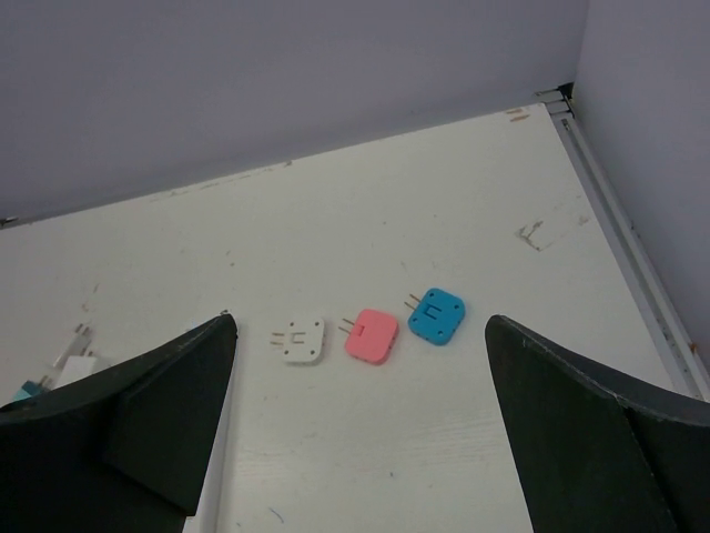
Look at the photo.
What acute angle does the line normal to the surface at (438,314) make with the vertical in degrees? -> 2
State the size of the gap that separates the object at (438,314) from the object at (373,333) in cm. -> 1.1
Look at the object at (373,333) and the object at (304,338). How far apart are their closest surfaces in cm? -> 2.5
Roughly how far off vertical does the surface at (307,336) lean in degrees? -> 90
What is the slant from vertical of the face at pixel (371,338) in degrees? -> 89
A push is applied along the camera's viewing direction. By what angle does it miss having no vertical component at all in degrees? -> 54
